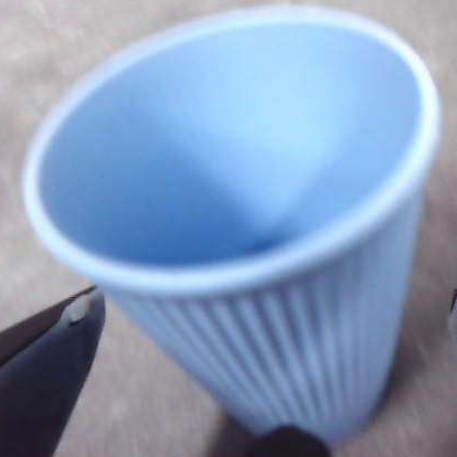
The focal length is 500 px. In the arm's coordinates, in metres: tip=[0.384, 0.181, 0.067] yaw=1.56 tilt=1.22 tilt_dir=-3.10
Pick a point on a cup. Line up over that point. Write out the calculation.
Cup: pixel (250, 216)
Where the gripper would land: (300, 396)
Offset right in the picture ≈ -0.011 m
Offset up in the picture ≈ 0.038 m
Picture right, in the arm's axes = (cos(yaw), sin(yaw)) = (cos(1.56), sin(1.56)) = (0.011, 1.000)
Picture up, in the arm's axes = (-sin(yaw), cos(yaw)) = (-1.000, 0.011)
Move = offset right × picture right + offset up × picture up = -0.011 × (0.011, 1.000) + 0.038 × (-1.000, 0.011) = (-0.038, -0.011) m
New position = tip + move = (0.384, 0.181) + (-0.038, -0.011) = (0.346, 0.170) m
Distance to move = √((-0.038)² + (-0.011)²) = 0.040 m
Lined up before the move (within 0.02 m)? 0.040 ≥ 0.02, so no
